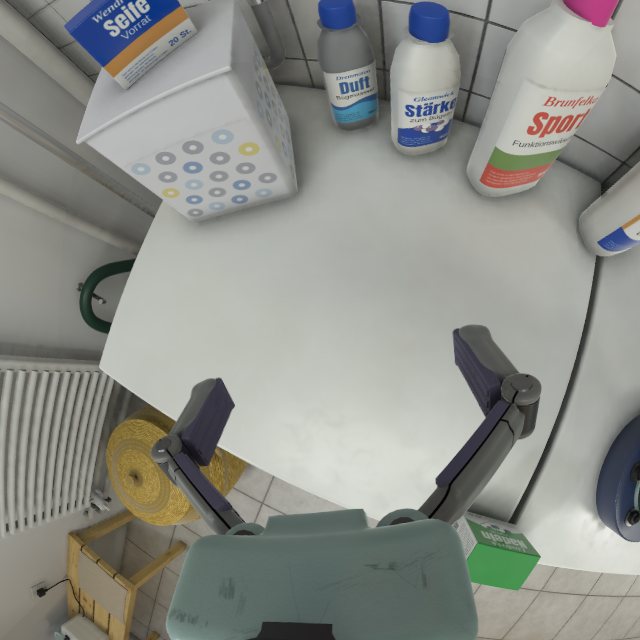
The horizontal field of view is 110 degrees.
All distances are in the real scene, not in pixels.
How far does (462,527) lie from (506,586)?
85mm

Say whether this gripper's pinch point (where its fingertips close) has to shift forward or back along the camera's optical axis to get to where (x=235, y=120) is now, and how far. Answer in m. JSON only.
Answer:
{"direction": "forward", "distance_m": 0.114}

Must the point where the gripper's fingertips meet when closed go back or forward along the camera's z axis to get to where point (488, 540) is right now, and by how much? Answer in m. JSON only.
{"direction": "forward", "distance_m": 0.112}

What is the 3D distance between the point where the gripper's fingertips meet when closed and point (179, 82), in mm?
232

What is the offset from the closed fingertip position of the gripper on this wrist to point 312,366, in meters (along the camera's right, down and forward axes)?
(-0.014, 0.031, 0.234)

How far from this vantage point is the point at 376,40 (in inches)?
11.49

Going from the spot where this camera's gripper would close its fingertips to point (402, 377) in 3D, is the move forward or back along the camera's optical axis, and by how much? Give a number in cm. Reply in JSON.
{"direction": "forward", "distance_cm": 21.5}

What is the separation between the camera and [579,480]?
0.283 metres

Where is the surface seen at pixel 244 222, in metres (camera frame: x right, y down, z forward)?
(-0.095, -0.123, 0.401)

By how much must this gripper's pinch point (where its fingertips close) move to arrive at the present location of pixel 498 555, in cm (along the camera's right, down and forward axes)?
(16.0, 20.0, 9.7)

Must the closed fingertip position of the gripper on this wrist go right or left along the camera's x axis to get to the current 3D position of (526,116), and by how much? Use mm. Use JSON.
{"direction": "right", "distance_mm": 161}

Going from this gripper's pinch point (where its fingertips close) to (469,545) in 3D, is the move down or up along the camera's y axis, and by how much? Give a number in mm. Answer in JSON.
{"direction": "down", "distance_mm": 193}

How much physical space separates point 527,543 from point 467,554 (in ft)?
0.259

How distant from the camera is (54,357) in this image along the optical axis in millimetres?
733

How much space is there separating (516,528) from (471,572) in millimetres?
96

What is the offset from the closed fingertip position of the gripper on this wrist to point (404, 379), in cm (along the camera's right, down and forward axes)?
(8.3, 4.4, 21.4)

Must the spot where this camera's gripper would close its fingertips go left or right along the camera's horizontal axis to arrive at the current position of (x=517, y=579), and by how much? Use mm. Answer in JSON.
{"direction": "right", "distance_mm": 188}

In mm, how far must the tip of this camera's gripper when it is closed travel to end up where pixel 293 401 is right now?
246

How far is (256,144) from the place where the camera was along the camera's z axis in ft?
0.915

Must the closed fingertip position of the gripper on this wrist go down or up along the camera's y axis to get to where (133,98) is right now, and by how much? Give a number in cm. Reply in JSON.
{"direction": "up", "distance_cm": 19.7}
